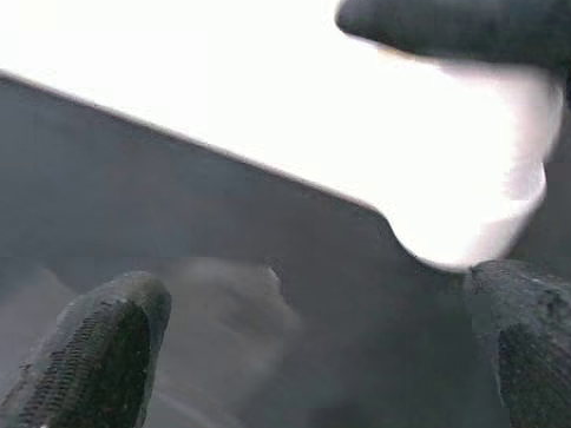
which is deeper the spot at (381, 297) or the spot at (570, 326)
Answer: The spot at (381, 297).
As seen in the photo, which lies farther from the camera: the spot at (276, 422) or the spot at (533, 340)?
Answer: The spot at (276, 422) is the farther one.
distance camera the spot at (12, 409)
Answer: Approximately 6.0 cm.
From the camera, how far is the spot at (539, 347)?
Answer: It's 7.2 cm away.
